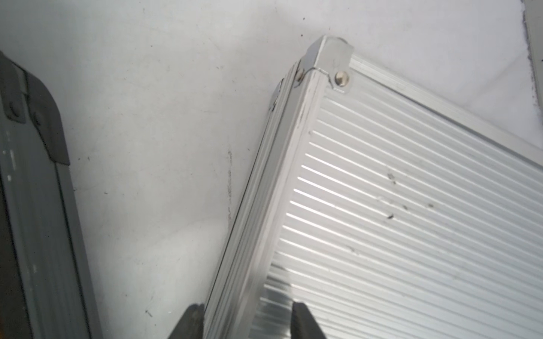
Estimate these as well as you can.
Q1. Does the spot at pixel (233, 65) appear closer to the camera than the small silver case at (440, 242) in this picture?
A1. no

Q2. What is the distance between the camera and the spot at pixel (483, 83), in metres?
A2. 0.241

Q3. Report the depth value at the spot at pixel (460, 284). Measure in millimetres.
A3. 131

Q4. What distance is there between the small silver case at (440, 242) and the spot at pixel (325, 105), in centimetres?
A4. 8.5

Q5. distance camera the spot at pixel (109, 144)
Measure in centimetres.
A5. 14.5

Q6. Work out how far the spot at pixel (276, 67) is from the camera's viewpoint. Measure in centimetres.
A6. 18.4

